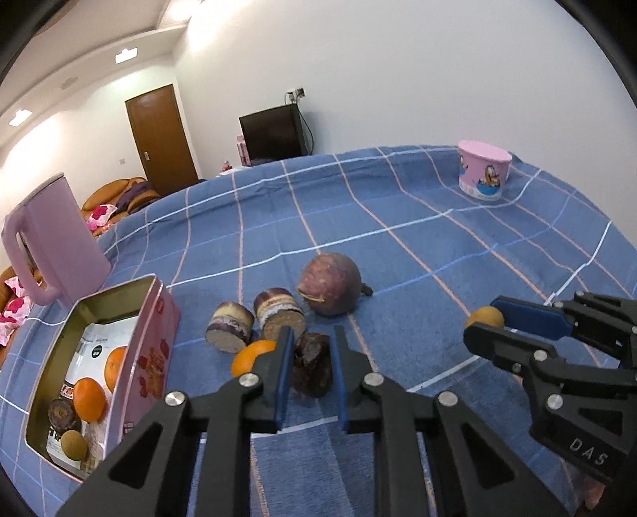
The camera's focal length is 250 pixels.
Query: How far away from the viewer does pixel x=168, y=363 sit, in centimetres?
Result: About 17.1 centimetres from the camera.
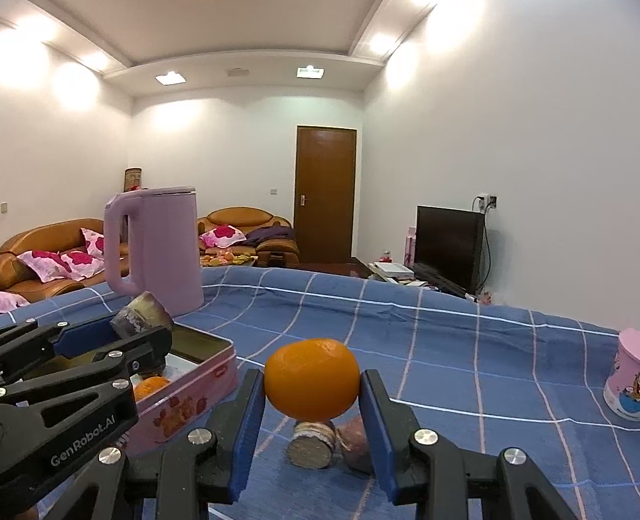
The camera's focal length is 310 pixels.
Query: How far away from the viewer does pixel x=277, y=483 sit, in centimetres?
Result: About 17.1 centimetres from the camera.
